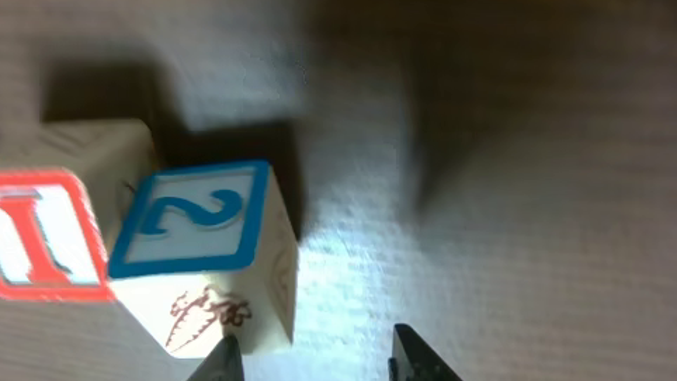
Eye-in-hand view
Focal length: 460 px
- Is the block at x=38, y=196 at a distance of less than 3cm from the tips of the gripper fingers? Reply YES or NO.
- NO.
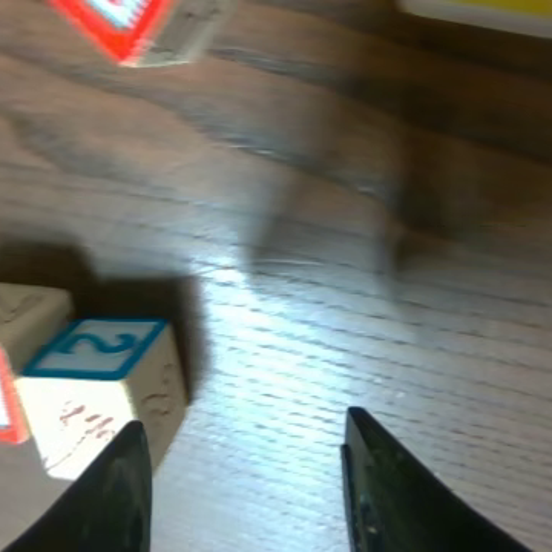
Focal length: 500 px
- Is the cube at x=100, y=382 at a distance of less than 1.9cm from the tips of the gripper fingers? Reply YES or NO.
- NO.
